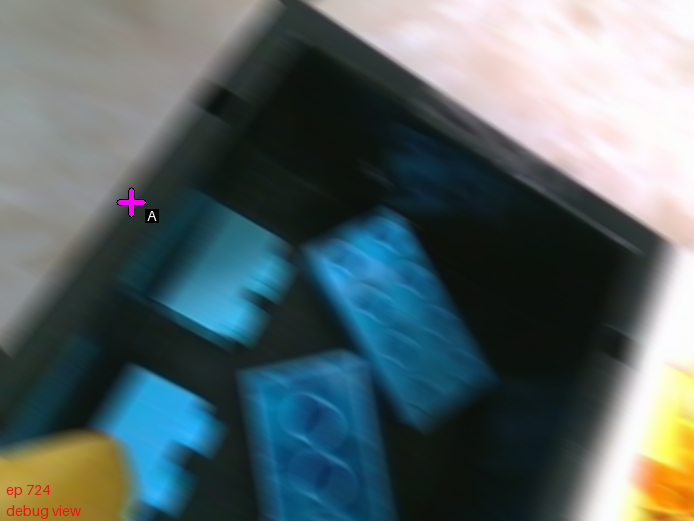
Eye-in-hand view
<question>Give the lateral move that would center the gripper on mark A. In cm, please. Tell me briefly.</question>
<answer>It's 6.3 cm left.</answer>
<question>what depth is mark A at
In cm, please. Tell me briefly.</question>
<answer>Looks like 12.5 cm.</answer>
